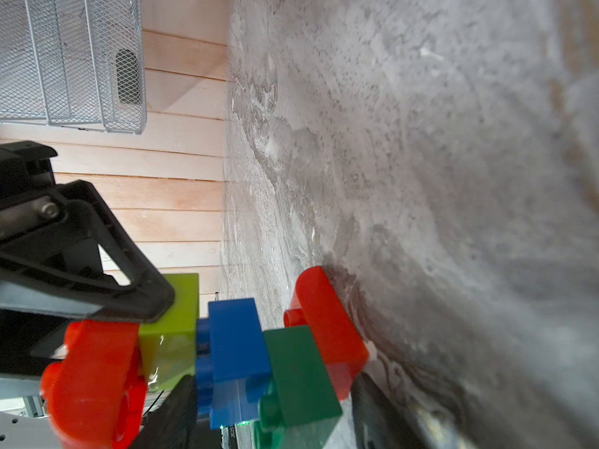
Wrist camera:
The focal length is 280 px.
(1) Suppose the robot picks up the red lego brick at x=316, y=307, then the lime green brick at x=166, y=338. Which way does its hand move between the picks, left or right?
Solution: Left
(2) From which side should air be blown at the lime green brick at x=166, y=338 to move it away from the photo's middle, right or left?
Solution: Right
